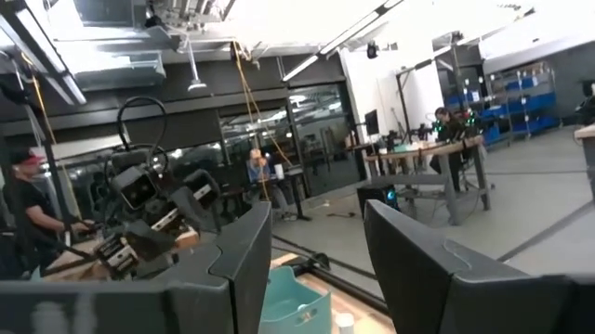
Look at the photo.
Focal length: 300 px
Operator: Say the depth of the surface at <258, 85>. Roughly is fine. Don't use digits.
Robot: Four hundred ninety-seven centimetres.
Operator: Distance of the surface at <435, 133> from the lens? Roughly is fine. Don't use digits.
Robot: Three hundred fifty-nine centimetres.
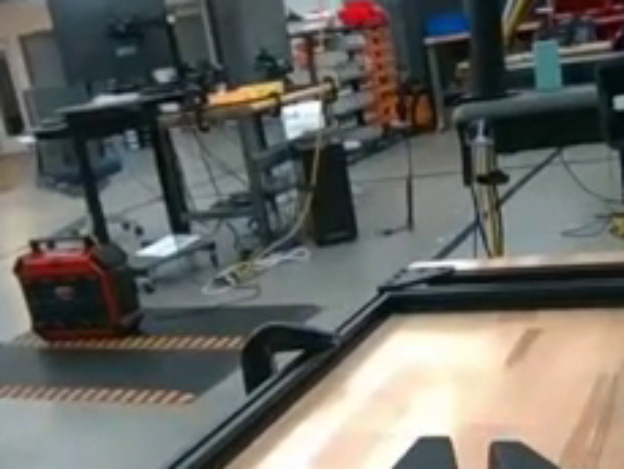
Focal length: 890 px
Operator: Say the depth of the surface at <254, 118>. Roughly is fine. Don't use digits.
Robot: Five hundred fifteen centimetres.
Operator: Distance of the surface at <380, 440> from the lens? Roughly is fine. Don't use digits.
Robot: Fifty-seven centimetres.
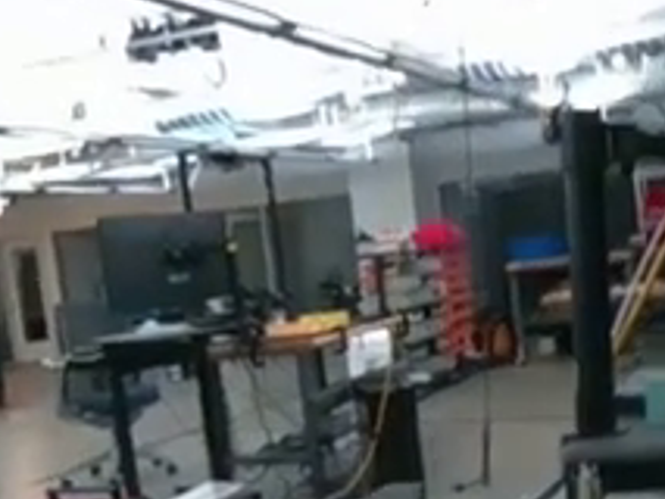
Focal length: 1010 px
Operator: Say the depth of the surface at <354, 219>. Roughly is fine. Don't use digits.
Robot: Five hundred eighty-four centimetres.
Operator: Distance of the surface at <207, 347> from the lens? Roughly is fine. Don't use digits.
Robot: Four hundred eighty-one centimetres.
